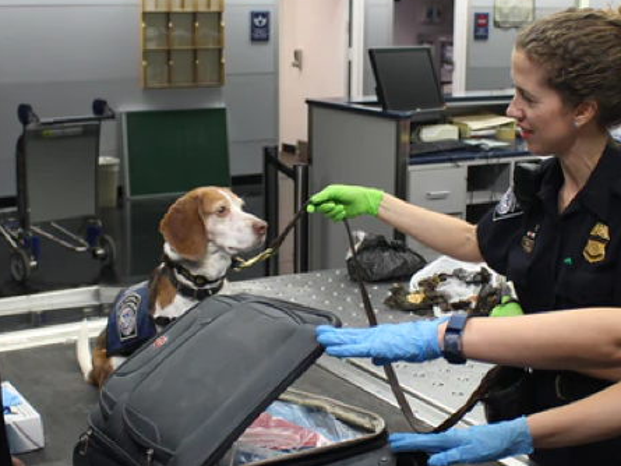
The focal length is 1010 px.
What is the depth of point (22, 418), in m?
2.293
